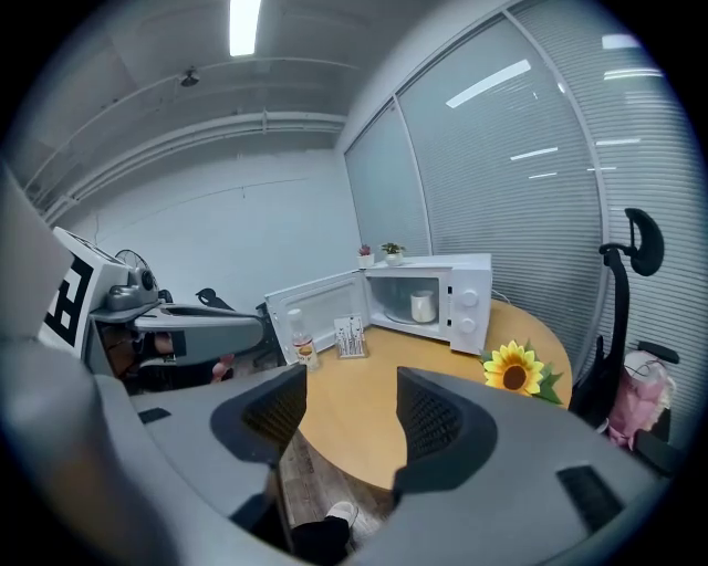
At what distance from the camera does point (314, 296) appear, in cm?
55

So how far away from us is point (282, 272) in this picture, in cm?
199

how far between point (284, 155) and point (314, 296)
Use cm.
239

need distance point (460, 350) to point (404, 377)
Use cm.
49

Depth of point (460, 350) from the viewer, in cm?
44

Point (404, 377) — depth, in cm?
8

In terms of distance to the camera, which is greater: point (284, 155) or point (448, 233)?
point (284, 155)

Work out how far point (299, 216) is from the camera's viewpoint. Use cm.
203

